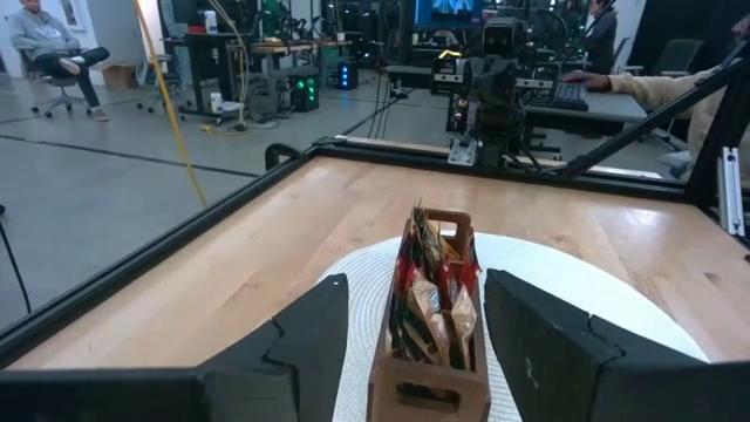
TCP to the white plate @ (563, 281) along tool axis (millimetres) ... 281
lateral gap from the jaws to the wooden tray @ (424, 381) (millimetres; count right as positive) ... 19
the white plate @ (563, 281) height off gripper centerline, wrist view (millimetres; use signs: + is down) ... 163
TCP lateral offset to the white plate @ (563, 281) (millimetres; use signs: + is right) ... 199
remaining stroke from the gripper tips to the wooden tray @ (424, 381) (millimetres) ... 90
